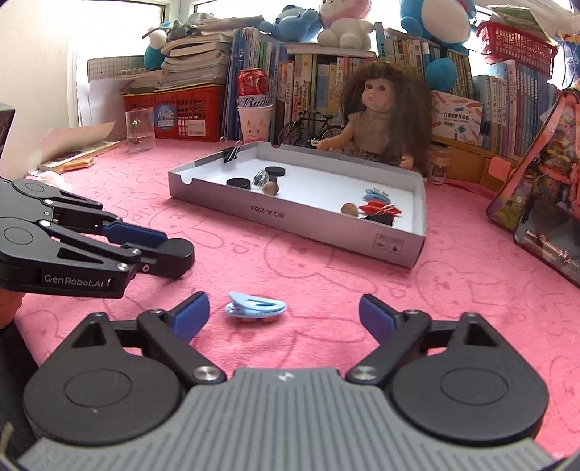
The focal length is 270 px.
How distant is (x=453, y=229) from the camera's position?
0.312 m

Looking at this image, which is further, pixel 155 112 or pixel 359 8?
pixel 155 112

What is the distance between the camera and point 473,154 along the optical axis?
1.495 ft

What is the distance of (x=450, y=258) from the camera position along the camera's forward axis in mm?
252

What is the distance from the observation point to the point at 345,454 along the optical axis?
3.3 cm

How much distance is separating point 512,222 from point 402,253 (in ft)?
0.853

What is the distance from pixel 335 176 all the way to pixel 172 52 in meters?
0.569

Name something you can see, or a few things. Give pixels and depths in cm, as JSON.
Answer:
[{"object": "light blue clip", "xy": [255, 306], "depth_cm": 16.7}]

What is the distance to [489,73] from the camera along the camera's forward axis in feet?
1.367

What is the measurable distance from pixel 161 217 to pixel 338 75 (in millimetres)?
500

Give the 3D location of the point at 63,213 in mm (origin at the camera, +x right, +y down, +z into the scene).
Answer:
(-164, -13, 147)

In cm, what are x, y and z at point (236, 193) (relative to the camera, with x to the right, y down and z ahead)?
(-5.3, -4.0, 27.8)

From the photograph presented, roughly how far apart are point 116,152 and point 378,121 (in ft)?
1.977

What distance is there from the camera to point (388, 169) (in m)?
0.414

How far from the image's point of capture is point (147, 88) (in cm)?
65.8

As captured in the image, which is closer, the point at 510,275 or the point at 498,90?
the point at 510,275

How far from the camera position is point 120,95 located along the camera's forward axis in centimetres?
67.1

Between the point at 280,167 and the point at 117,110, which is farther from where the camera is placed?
the point at 117,110
